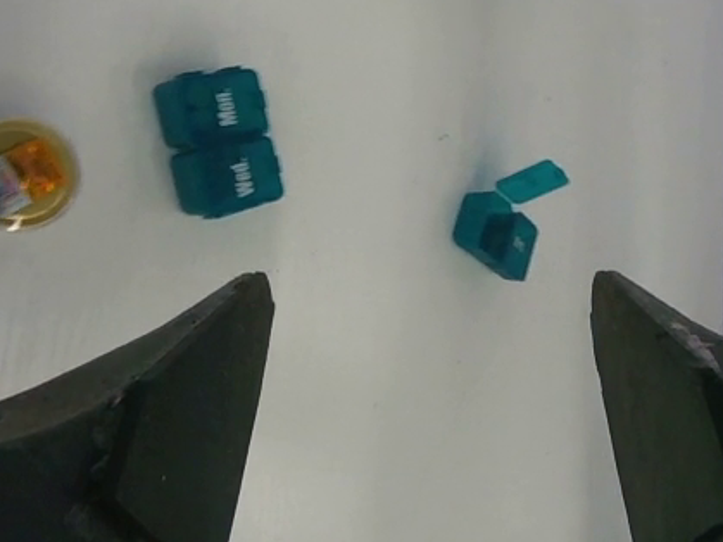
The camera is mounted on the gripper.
(1) does the tool need to go right to center on the gold bottle cap
Yes or no?
Solution: no
(2) What is the forward (approach-axis) distance from the jaw tips to the gold bottle cap in meters? Tell me briefly.
Solution: 0.068m forward.
